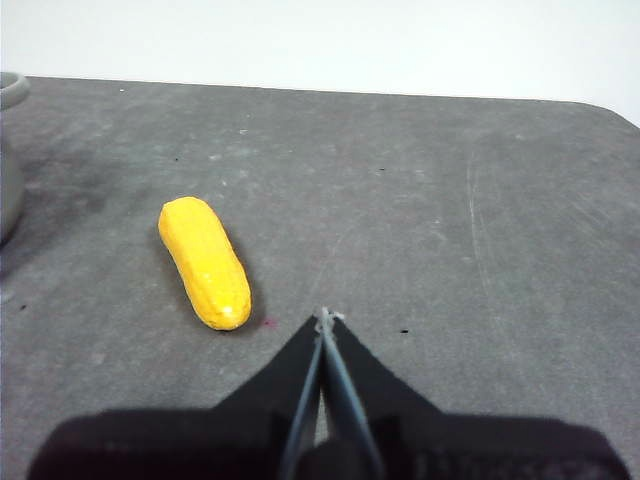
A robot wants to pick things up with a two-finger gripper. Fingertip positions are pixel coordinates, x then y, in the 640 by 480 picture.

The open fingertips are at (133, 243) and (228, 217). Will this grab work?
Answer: No

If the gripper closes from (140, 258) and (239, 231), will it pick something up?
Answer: Yes

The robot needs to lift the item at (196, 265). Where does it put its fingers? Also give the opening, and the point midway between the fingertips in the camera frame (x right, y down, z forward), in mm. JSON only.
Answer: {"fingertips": [[163, 286], [248, 261]], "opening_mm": 61, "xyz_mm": [-86, 25, 322]}

